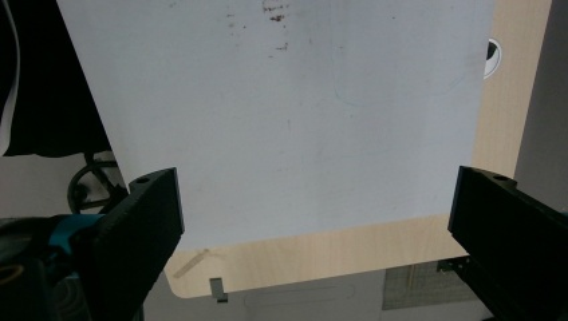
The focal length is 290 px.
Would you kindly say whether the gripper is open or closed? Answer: It is open.
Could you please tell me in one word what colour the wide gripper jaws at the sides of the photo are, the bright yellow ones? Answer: Black
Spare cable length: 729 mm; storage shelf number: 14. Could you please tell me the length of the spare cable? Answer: 729 mm
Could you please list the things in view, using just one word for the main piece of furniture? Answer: Table
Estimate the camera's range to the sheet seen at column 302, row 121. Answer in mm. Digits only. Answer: 391
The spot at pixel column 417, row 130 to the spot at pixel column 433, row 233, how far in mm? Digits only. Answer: 207
